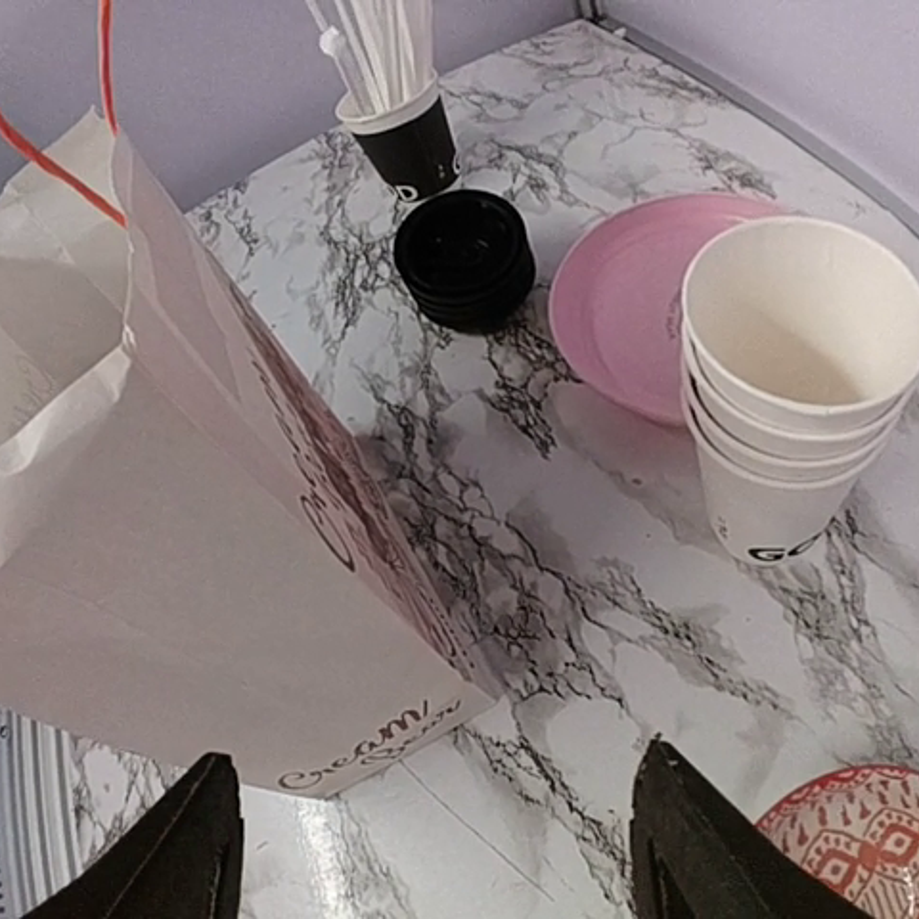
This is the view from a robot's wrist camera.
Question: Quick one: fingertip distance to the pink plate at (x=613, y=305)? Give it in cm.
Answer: 37.9 cm

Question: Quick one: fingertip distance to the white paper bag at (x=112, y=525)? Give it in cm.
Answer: 8.7 cm

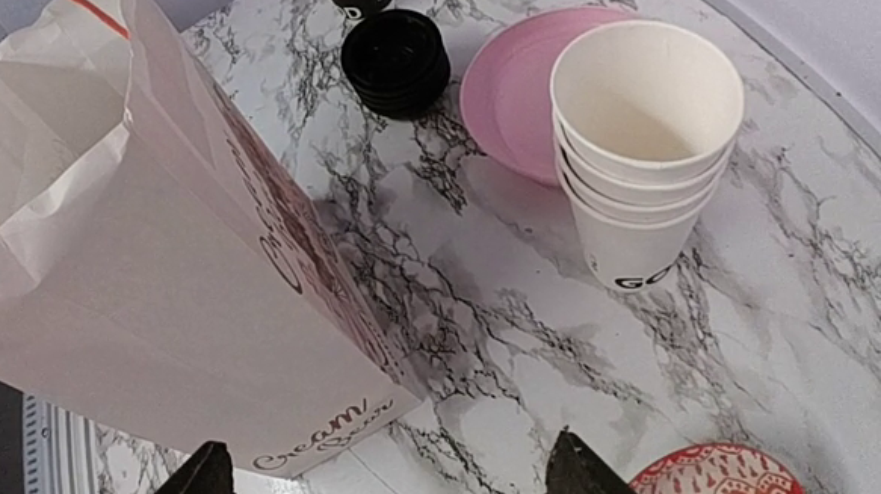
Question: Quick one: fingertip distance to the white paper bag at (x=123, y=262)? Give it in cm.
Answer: 9.9 cm

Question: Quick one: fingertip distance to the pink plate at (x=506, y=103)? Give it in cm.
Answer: 37.7 cm

